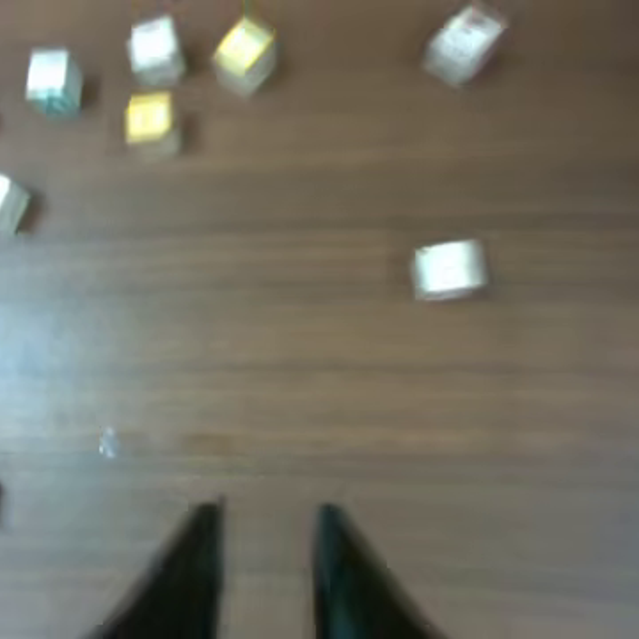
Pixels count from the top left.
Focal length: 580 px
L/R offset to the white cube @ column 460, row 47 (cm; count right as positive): 13.4
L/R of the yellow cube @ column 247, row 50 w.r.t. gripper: left
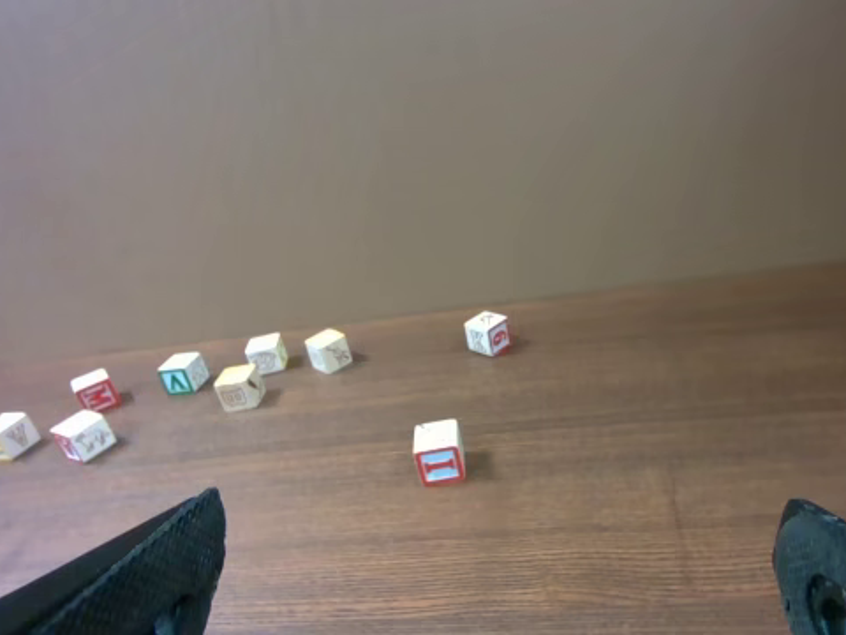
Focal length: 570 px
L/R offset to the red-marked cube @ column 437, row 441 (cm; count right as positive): -4.4
